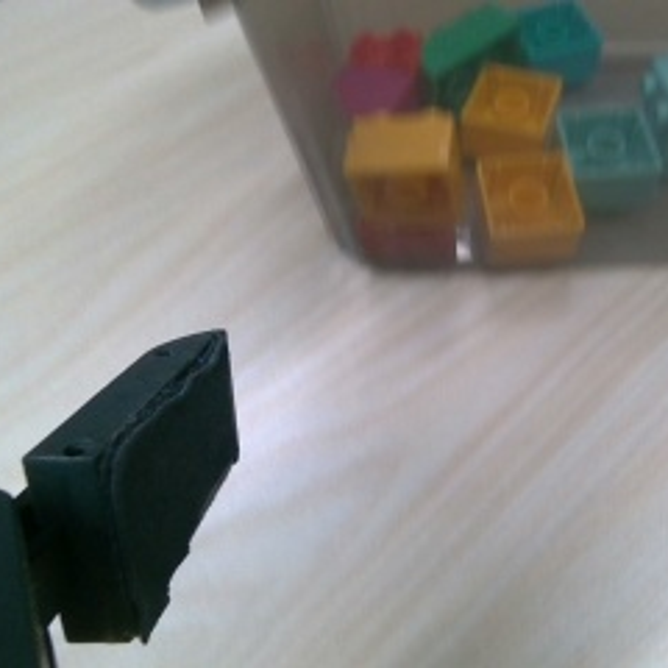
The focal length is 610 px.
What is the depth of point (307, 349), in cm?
21.2
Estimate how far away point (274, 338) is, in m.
0.215
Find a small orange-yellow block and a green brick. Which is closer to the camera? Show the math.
Small orange-yellow block: at (507, 112), depth ≈ 15.4 cm
Green brick: at (474, 40), depth ≈ 13.3 cm
Compare the depths: 13.3 < 15.4
Closer to the camera: green brick
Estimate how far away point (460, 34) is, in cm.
13.1
